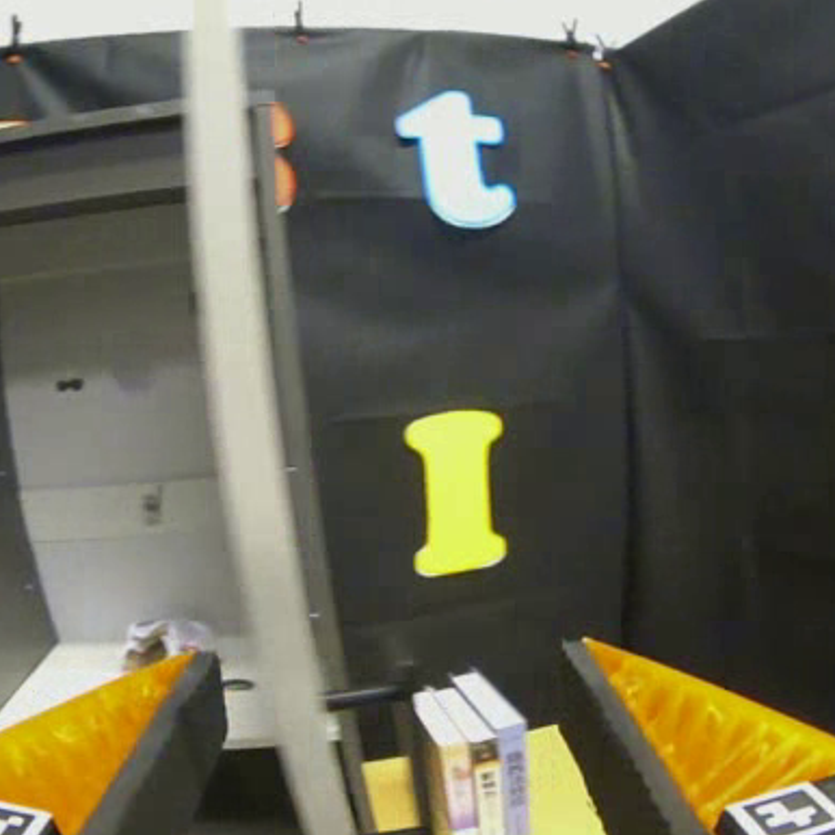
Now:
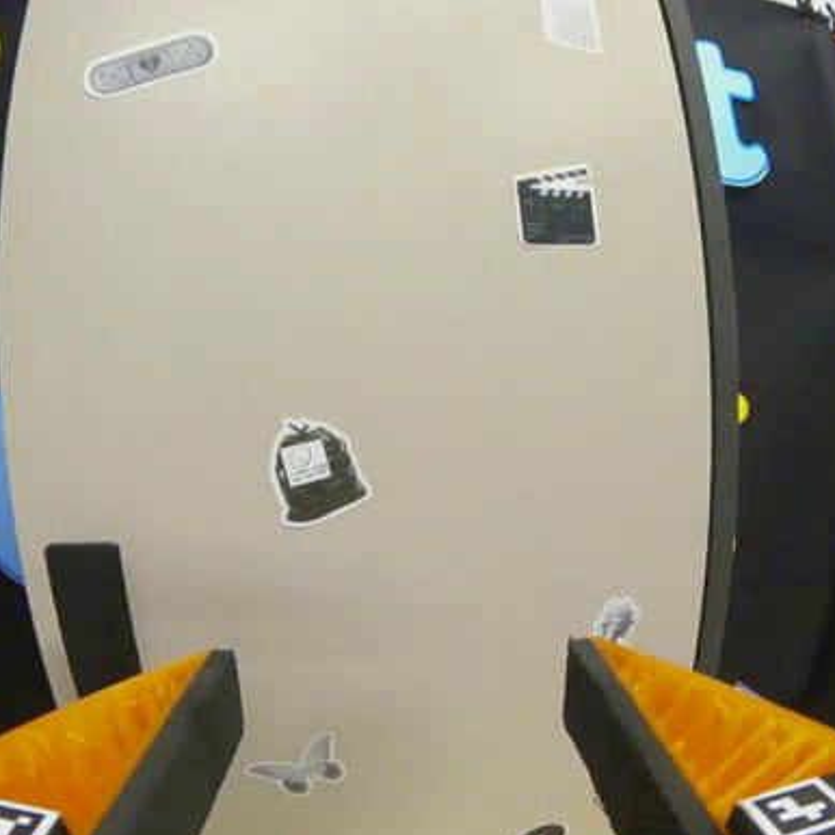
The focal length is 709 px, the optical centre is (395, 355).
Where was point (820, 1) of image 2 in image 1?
[587, 32]
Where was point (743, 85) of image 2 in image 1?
[491, 129]
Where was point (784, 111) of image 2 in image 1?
[536, 147]
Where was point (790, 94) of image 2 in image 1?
[546, 129]
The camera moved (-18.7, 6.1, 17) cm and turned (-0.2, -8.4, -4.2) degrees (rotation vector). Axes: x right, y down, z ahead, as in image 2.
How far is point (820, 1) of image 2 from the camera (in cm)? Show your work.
Same point in image 1: (587, 32)
Lens distortion: too large to triangulate
Depth by eye: about 105.0 cm
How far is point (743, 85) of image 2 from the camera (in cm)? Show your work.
Same point in image 1: (491, 129)
Lens distortion: too large to triangulate
Depth by eye: about 98.5 cm
